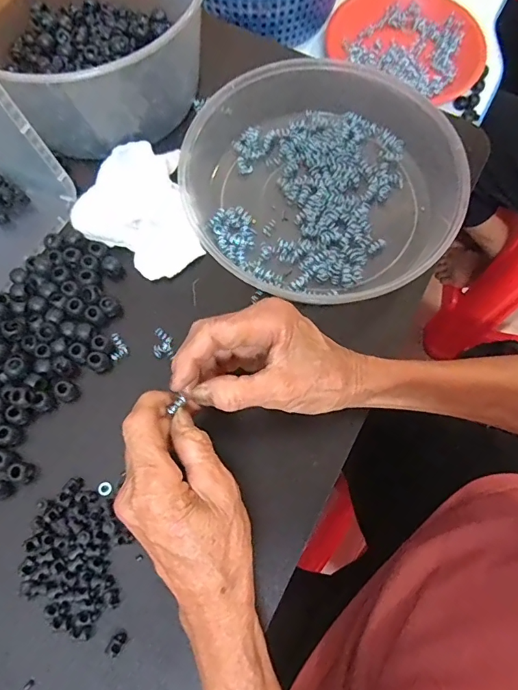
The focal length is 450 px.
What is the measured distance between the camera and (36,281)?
0.369 metres

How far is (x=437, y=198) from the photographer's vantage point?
0.403 m

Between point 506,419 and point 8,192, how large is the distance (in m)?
0.440

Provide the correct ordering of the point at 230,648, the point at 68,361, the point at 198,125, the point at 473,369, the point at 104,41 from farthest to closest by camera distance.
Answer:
the point at 104,41 > the point at 198,125 > the point at 68,361 > the point at 473,369 > the point at 230,648

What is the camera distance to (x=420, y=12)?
0.619m

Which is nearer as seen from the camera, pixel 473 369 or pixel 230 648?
pixel 230 648

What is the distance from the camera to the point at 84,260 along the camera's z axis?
37.6 cm

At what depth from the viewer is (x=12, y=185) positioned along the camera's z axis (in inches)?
15.71

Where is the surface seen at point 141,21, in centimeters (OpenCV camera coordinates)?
(-11.1, -30.5, 46.0)

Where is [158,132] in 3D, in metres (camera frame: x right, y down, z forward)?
(-0.089, -0.188, 0.425)

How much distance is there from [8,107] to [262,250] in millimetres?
199

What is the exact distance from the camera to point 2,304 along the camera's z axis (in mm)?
355

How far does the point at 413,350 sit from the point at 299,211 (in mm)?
895

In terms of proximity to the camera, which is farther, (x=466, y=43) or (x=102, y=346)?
(x=466, y=43)

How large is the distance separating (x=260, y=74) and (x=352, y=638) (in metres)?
0.507

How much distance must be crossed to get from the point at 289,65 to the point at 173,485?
36.1cm

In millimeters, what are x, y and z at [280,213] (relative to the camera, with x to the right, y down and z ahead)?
(19, -112, 399)

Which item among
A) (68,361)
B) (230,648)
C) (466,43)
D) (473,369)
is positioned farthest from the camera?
(466,43)

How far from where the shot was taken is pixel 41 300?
36.1cm

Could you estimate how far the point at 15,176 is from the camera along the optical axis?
0.398 m

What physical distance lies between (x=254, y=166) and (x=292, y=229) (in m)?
0.074

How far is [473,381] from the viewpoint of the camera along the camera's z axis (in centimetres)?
30.3
